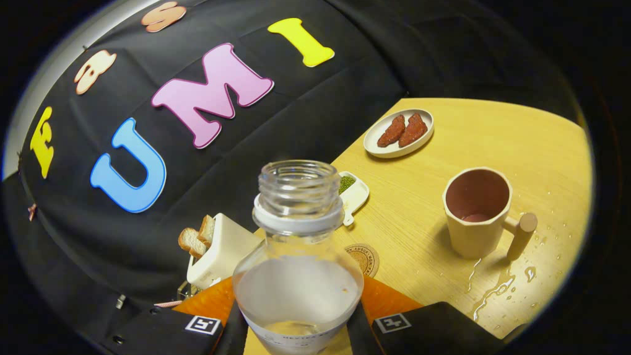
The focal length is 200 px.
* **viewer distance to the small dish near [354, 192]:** 450 millimeters.
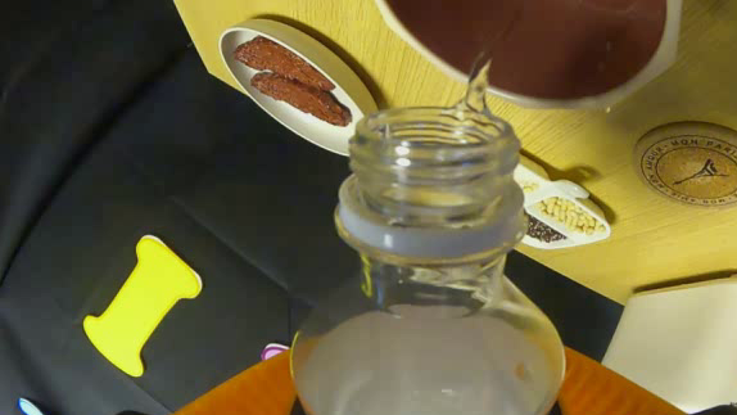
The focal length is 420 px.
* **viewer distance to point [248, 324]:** 652 millimeters.
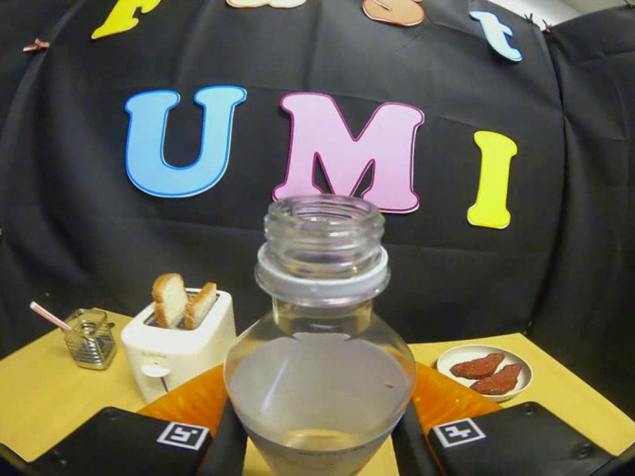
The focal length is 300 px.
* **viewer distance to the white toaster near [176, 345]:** 296 millimeters.
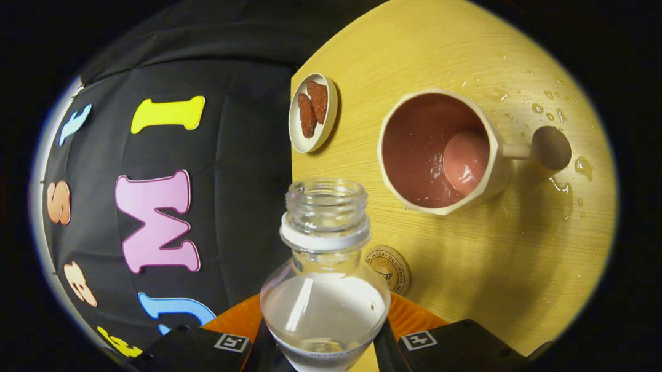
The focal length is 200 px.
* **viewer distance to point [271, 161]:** 672 millimeters.
